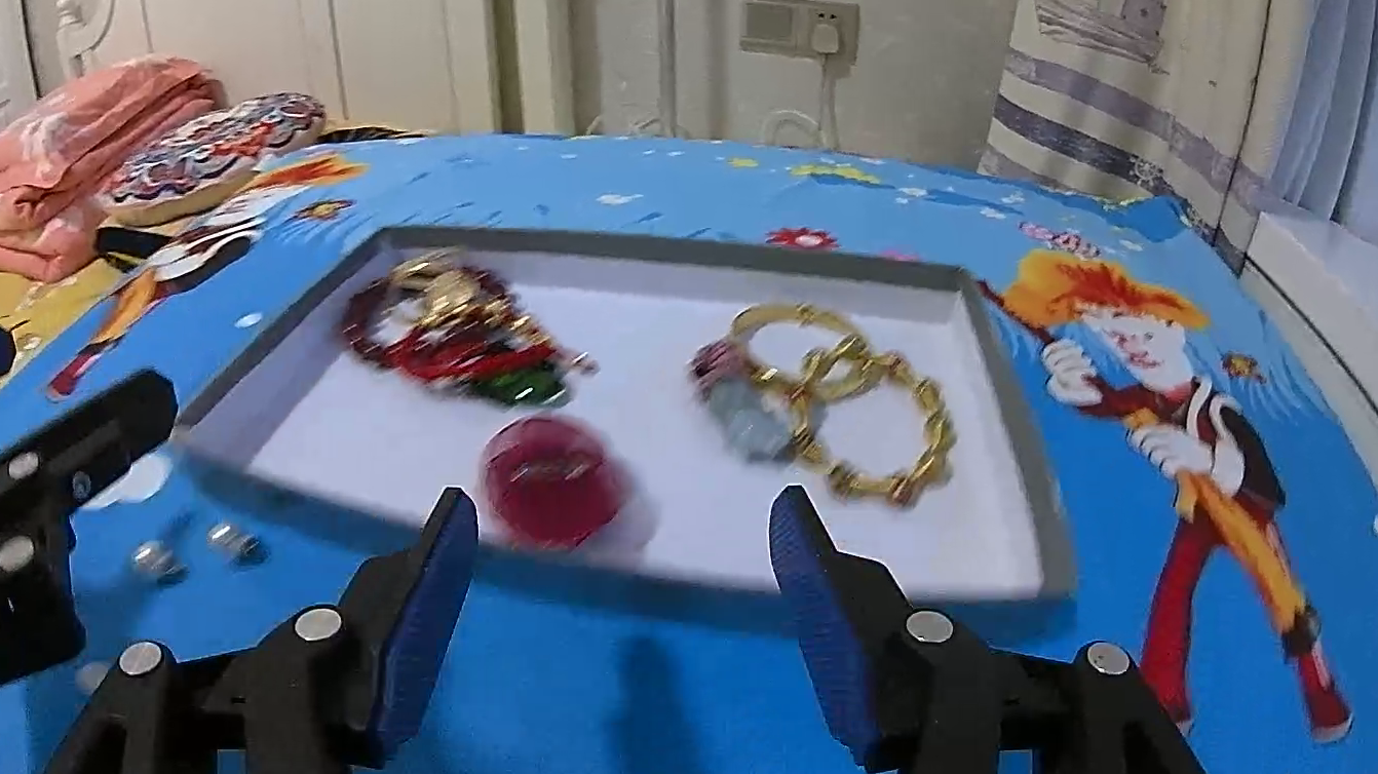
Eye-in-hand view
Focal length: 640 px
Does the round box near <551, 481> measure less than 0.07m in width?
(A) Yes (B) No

(A) Yes

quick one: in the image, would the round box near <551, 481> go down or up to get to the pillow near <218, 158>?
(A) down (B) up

(B) up

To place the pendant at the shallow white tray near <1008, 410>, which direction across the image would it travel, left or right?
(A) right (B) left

(A) right

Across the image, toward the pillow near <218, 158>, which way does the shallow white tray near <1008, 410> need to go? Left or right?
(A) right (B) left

(B) left

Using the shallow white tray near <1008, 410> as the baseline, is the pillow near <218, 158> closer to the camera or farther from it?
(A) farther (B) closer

(A) farther

